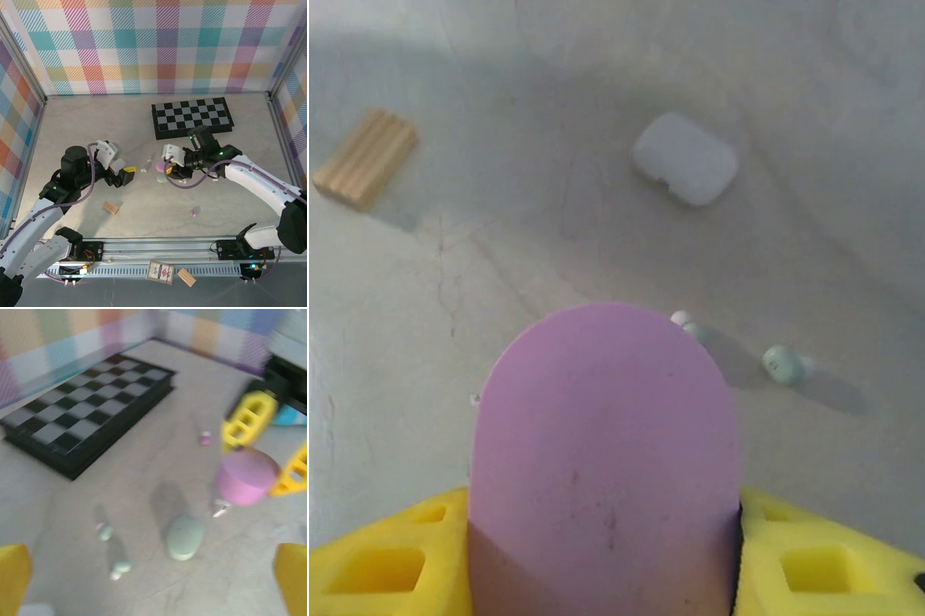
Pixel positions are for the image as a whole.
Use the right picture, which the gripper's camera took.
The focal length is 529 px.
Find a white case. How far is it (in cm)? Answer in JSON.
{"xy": [685, 157], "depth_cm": 30.7}
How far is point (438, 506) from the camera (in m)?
0.085
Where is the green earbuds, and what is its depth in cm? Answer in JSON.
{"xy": [783, 364], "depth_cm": 27.3}
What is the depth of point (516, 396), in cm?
7.8
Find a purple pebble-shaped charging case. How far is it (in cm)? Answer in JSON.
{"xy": [601, 455], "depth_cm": 7.6}
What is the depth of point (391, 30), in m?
0.349
